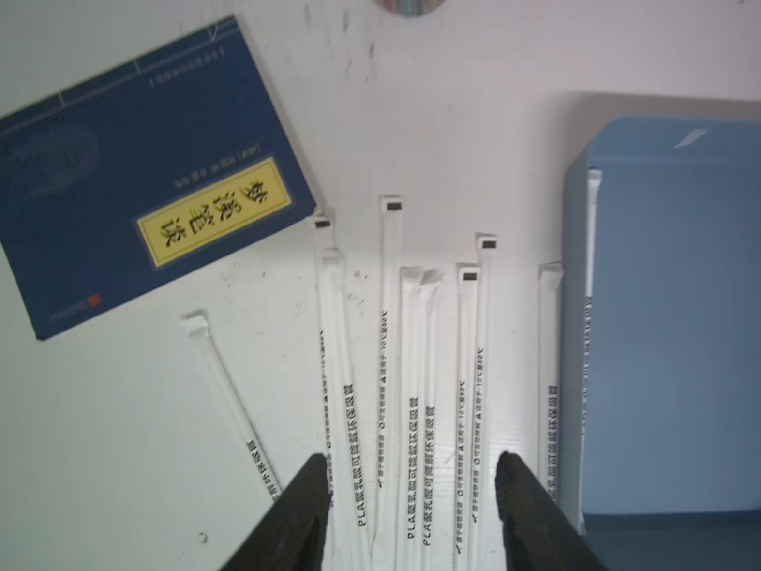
### Is the storage box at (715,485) located on the left relative to the gripper in this image?
no

### How far away does the storage box sit from the point where this was shot?
23.3 cm

### The navy notebook: offset from the fingertips, in the hand frame?
left: 17.4 cm; up: 5.5 cm; forward: 14.8 cm

### Up-down offset from the TCP line to the storage box, per the wrist camera?
down: 13.7 cm

